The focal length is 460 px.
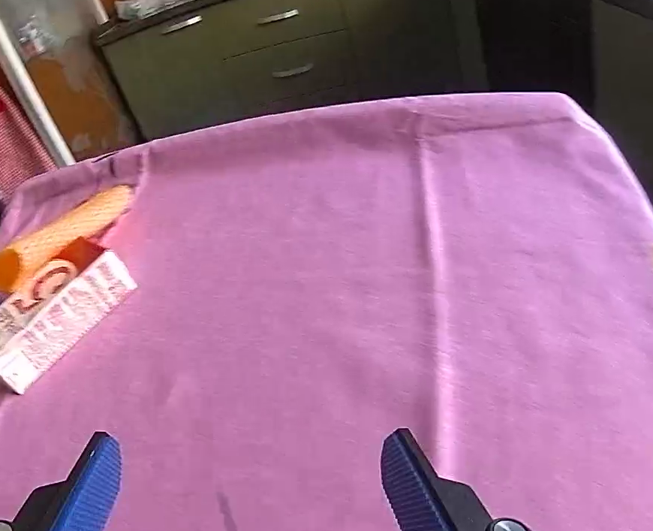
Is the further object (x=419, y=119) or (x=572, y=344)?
(x=419, y=119)

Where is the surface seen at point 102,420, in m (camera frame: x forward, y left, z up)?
(0.225, 0.123, -0.085)

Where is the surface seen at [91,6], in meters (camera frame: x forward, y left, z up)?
(1.484, 0.876, 1.092)

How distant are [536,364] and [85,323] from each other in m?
0.28

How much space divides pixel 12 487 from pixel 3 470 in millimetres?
17

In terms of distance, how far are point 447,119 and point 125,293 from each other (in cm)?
29.2

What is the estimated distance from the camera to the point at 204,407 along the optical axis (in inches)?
8.70

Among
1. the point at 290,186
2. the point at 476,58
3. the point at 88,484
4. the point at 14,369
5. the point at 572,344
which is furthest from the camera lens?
the point at 476,58

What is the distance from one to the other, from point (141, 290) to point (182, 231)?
6.5 centimetres

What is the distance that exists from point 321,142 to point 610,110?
754 millimetres

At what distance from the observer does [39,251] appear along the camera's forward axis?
27.9cm

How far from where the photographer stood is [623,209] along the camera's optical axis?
0.27m

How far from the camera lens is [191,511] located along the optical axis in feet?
0.58

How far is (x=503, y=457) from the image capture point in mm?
173

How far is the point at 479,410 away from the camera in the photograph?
0.19 meters

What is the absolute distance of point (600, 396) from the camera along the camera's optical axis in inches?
7.17

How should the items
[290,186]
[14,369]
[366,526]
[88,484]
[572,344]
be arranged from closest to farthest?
[88,484]
[366,526]
[572,344]
[14,369]
[290,186]

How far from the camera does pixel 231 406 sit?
0.22 metres

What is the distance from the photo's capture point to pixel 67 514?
0.07 metres

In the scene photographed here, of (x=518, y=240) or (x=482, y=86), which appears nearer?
(x=518, y=240)

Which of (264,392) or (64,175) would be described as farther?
(64,175)

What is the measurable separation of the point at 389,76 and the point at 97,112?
106.7cm

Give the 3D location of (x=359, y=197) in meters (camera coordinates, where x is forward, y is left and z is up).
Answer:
(0.335, -0.024, 0.049)
